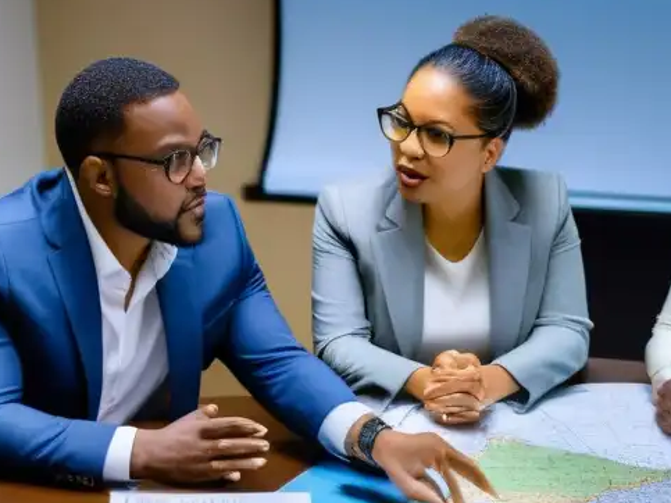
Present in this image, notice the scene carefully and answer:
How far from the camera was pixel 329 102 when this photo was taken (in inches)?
171

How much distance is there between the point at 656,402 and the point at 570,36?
1.79 metres

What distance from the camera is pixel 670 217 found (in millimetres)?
3855

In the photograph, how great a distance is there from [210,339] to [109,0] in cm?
228

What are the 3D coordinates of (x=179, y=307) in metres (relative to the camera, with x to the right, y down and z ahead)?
(-0.29, 0.10, 2.50)

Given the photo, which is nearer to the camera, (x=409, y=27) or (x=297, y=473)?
(x=297, y=473)

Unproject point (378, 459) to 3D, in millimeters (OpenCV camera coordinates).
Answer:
(69, 332, 2130)

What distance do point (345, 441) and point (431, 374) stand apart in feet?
1.11

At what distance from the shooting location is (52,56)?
471 centimetres

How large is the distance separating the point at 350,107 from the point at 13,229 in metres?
2.10

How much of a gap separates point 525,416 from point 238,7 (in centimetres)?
233

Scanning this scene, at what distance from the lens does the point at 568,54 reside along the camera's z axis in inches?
160

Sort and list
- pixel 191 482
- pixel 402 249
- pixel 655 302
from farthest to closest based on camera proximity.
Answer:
pixel 655 302
pixel 402 249
pixel 191 482

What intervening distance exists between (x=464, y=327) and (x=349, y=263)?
0.90 ft

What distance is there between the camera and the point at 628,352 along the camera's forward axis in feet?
12.5

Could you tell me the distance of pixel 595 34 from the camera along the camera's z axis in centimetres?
401

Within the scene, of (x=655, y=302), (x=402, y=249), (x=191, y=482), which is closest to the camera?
(x=191, y=482)

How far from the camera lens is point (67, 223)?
7.83 feet

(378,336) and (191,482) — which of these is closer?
(191,482)

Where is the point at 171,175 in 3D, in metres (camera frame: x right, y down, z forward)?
(-0.28, -0.13, 2.37)

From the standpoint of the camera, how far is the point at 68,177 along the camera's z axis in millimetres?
2423

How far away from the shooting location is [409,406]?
2.52 m

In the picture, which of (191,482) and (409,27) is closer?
(191,482)
